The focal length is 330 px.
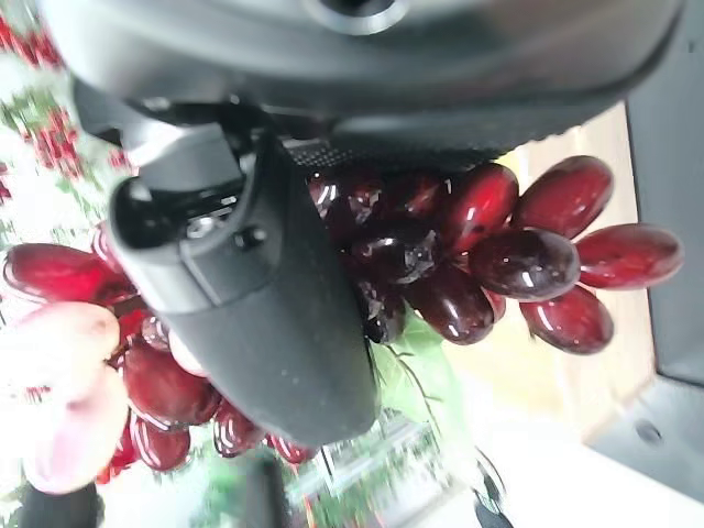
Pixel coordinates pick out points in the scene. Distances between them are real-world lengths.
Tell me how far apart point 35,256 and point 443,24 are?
12.4 centimetres

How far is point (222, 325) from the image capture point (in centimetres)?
6.2

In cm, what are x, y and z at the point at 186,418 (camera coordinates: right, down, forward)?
(-5.3, 4.7, 10.8)

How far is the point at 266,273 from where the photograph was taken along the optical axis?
2.29 inches

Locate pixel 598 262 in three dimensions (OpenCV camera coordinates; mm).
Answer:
(75, -3, 100)

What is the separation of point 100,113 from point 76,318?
0.07 metres

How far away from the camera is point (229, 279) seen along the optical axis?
0.06 m

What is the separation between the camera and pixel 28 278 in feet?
0.32

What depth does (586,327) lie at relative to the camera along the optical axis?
9.8 centimetres

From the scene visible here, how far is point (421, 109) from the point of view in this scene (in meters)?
0.06

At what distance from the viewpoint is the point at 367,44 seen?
1.63 inches

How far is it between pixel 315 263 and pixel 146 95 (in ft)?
0.12

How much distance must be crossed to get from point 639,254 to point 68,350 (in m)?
0.16

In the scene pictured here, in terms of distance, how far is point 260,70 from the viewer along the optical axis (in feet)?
0.15

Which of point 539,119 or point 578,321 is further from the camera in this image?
point 578,321

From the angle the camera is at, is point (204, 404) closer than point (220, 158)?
No

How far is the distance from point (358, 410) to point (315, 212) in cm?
5.7

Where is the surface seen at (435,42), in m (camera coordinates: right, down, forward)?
(0.011, -0.029, 0.042)

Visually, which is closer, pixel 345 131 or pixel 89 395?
pixel 345 131

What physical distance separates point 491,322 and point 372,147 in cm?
6.2

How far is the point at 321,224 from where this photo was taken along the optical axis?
74mm
